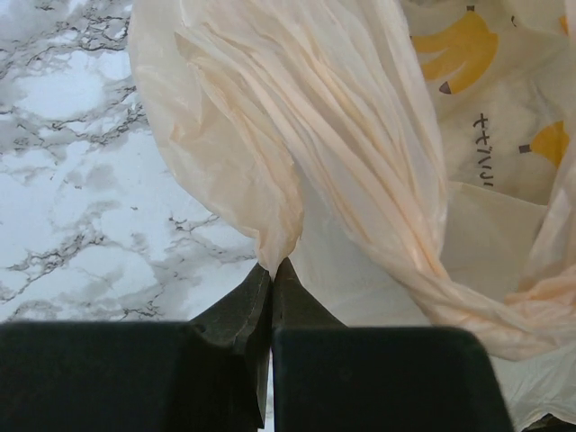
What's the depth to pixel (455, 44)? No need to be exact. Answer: 24 cm
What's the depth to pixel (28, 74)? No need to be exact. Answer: 29 cm
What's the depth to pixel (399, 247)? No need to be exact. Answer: 15 cm
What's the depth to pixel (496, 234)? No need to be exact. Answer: 25 cm
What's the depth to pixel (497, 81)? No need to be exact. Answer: 25 cm
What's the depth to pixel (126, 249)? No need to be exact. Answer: 30 cm
